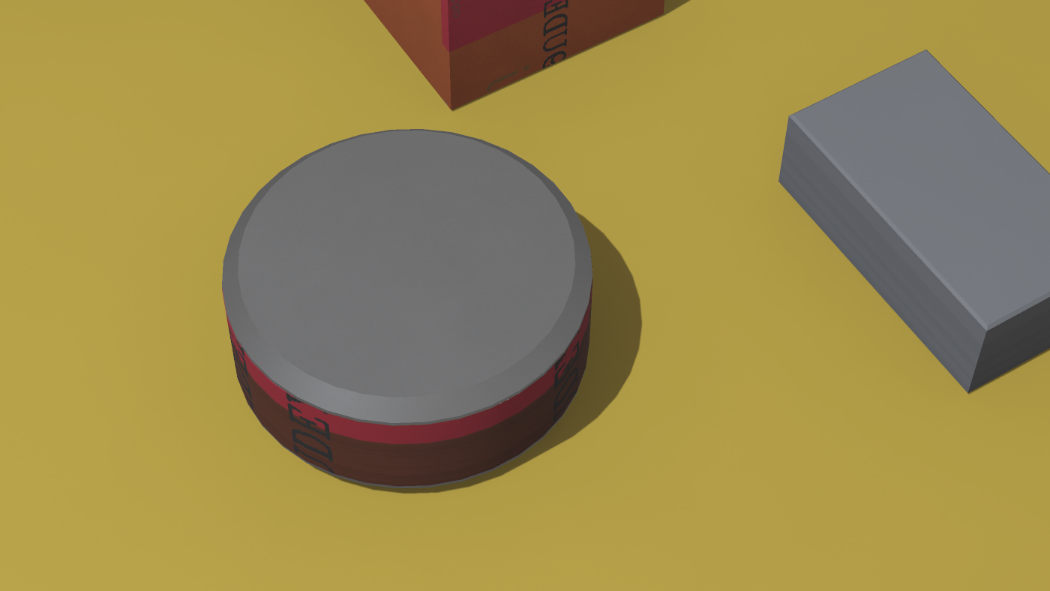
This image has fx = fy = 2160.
From where the picture was taken, the can at (409, 307) is about 485 mm away.
The depth of the box at (931, 212) is 513 mm.
The surface at (352, 565) lies at roughly 485 mm from the camera.
